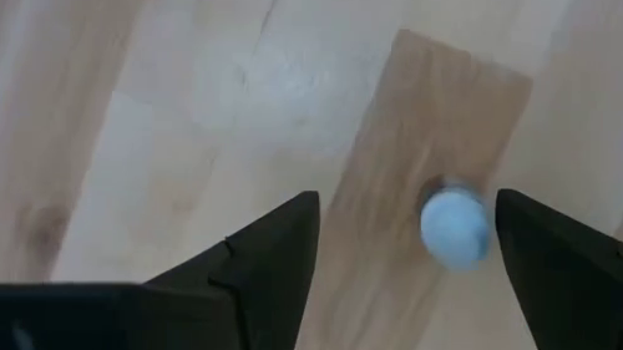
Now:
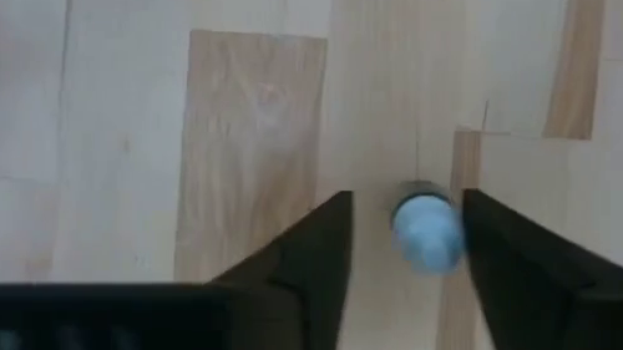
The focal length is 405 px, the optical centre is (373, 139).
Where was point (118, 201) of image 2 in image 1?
[278, 170]
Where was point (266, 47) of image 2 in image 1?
[470, 68]
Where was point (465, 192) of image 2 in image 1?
on the gripper
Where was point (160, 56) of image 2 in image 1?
[361, 44]
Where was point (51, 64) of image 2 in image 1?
[251, 18]
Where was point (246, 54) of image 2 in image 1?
[448, 68]
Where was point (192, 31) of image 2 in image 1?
[401, 30]
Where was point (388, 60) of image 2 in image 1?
[588, 118]
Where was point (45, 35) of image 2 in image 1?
out of view
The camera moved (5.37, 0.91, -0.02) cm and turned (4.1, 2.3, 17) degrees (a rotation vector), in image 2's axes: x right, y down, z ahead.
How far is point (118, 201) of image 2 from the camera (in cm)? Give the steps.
Match in image 1: (278, 170)
Lens distortion: small
Corrected for the turn = (278, 170) rotated by (-4.1, -2.3, -17) degrees = (278, 229)
Disparity in x = 278 - 118 = 160 px
Pixels from centre = 278 - 373 = -95 px
Depth = (focal length * move right - pixels from centre * move ahead) / disparity = (405 * 5.37 - (-95) * (-0.02)) / 160 = (2174.85 - 1.9) / 160 = 2172.95 / 160 = 13.6 cm
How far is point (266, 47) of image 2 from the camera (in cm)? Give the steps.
Match in image 1: (470, 68)
Lens distortion: small
Corrected for the turn = (470, 68) rotated by (-4.1, -2.3, -17) degrees = (432, 75)
Disparity in x = 432 - 266 = 166 px
Pixels from centre = 432 - 373 = 59 px
Depth = (focal length * move right - pixels from centre * move ahead) / disparity = (405 * 5.37 - 59 * (-0.02)) / 166 = (2174.85 - (-1.18)) / 166 = 2176.03 / 166 = 13.1 cm
